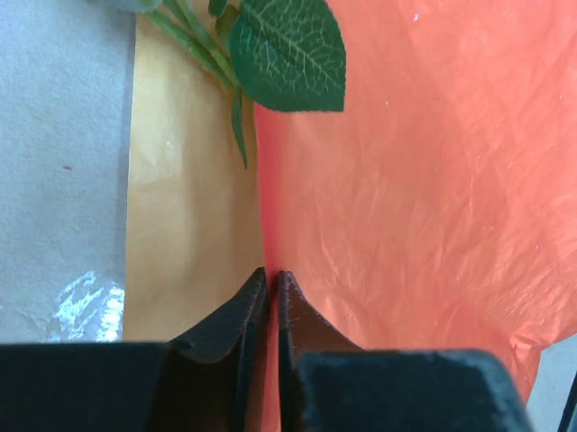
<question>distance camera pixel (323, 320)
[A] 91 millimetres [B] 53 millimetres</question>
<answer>A</answer>
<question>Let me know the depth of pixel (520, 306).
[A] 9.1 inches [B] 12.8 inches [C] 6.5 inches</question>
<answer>A</answer>
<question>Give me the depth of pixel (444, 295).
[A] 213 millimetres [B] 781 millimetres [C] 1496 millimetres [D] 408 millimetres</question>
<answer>A</answer>
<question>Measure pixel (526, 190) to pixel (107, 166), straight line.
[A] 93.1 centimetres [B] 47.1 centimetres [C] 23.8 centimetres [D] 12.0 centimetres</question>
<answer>C</answer>
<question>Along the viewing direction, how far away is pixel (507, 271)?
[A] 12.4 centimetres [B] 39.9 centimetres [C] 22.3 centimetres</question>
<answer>C</answer>
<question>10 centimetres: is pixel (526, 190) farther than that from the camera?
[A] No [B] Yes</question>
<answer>B</answer>
